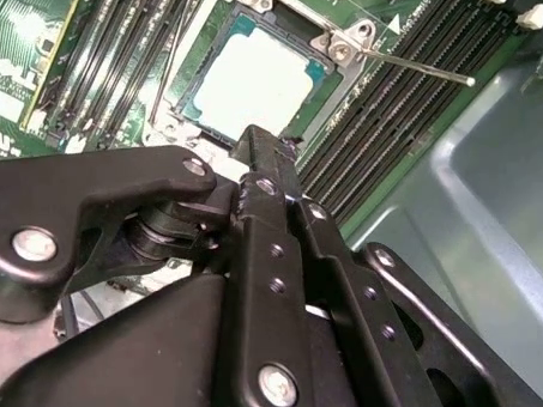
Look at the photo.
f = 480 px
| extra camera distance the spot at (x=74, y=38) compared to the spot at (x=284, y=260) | 3.7 inches |
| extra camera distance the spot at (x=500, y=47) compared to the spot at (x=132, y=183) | 4.8 inches |
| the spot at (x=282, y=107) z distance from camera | 8.4 inches |
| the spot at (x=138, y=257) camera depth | 4.1 inches |
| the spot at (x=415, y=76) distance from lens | 8.5 inches |
